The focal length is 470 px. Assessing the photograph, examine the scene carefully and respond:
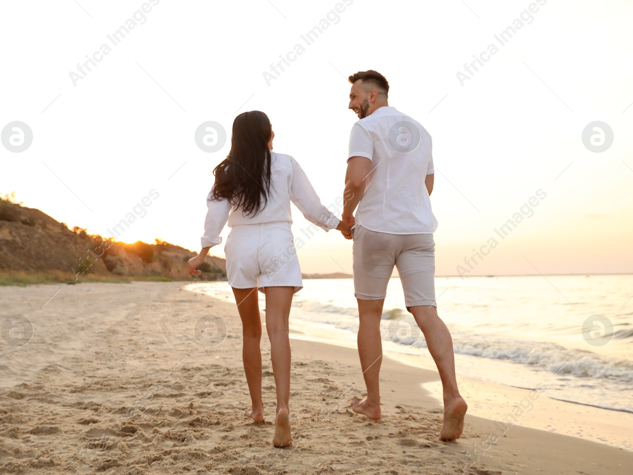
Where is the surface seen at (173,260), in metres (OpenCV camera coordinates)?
(-20.28, 3.21, 66.59)

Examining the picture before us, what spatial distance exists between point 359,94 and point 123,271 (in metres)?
55.4

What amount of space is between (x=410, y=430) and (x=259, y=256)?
1394 mm

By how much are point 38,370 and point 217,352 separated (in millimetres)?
1959

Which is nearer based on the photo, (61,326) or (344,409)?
(344,409)

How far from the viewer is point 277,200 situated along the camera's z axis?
2745mm

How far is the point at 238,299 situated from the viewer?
281 cm

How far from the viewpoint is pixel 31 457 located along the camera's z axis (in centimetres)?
227

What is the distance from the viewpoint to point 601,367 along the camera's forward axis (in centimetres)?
572

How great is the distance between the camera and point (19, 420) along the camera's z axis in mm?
2821

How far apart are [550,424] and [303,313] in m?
11.4

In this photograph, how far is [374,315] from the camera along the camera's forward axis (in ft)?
9.96

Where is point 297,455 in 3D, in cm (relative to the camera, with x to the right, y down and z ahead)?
(-10, 110, 240)

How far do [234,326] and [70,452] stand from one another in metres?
7.02

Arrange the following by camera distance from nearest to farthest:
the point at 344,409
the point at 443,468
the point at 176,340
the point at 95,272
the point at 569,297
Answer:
the point at 443,468, the point at 344,409, the point at 176,340, the point at 569,297, the point at 95,272

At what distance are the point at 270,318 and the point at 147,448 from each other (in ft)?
3.01

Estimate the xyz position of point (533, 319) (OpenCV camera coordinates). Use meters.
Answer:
(5.23, 1.99, 11.54)

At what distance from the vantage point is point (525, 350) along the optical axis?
271 inches

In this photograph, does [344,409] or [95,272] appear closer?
[344,409]

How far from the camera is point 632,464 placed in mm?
2660

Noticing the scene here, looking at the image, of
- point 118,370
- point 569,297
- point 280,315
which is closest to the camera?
point 280,315

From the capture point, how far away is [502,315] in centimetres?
1271
